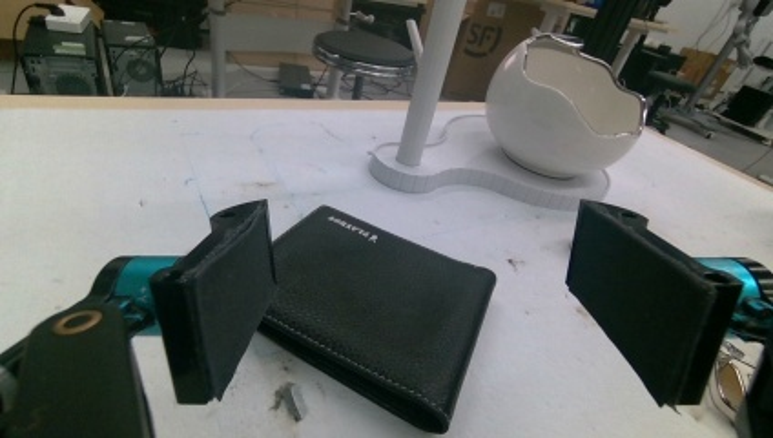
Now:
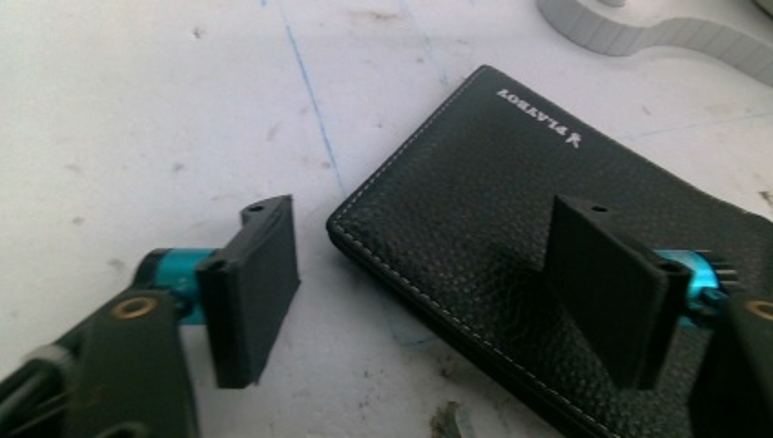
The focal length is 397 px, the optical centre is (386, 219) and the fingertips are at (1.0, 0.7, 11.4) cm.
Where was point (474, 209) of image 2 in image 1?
[313, 278]
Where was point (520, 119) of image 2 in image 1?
[340, 231]
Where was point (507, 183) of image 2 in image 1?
[328, 264]
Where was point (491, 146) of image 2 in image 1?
[320, 246]
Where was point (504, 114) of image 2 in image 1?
[330, 229]
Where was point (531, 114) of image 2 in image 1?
[348, 227]
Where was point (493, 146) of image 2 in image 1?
[321, 246]
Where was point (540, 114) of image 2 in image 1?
[353, 227]
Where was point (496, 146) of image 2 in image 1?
[323, 246]
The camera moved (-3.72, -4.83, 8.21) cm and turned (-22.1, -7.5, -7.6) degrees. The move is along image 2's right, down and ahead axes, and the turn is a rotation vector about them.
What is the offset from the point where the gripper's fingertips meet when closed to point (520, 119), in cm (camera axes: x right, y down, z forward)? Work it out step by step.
In image 1: (340, 231)
Lens distortion: small
Without the rotation = (340, 231) rotated by (22.1, 7.5, 7.6) degrees = (401, 69)
Parallax in x = 401 − 520 = -119 px
Pixels from centre = 401 − 386 = 15 px
Depth = (focal length × move right − pixels from centre × move ahead) / parallax = (397 × (-3.72) − 15 × 8.21) / (-119) = (-1476.84 − 123.15) / (-119) = -1599.99 / (-119) = 13.4 cm
Right of the camera = (x − centre x) × depth / focal length = (520 − 386) × 13.4 / 397 = 4.5 cm
Down from the camera = (y − centre y) × depth / focal length = (119 − 219) × 13.4 / 397 = -3.4 cm
Offset = (right, down, depth) − fingertips = (4.5, -3.4, 13.4) − (1.0, 0.7, 11.4) = (3.5, -4.1, 2.0) cm
Between the fingers? no
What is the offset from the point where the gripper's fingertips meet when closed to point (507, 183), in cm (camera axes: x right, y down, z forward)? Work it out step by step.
In image 1: (328, 264)
Lens distortion: small
Without the rotation = (328, 264) rotated by (22.1, 7.5, 7.6) degrees = (385, 104)
Parallax in x = 385 − 507 = -122 px
Pixels from centre = 385 − 386 = -1 px
Depth = (focal length × move right − pixels from centre × move ahead) / parallax = (397 × (-3.72) − (-1) × 8.21) / (-122) = (-1476.84 − (-8.21)) / (-122) = -1468.63 / (-122) = 12.0 cm
Right of the camera = (x − centre x) × depth / focal length = (507 − 386) × 12.0 / 397 = 3.7 cm
Down from the camera = (y − centre y) × depth / focal length = (183 − 219) × 12.0 / 397 = -1.1 cm
Offset = (right, down, depth) − fingertips = (3.7, -1.1, 12.0) − (1.0, 0.7, 11.4) = (2.7, -1.8, 0.6) cm
Between the fingers? maybe
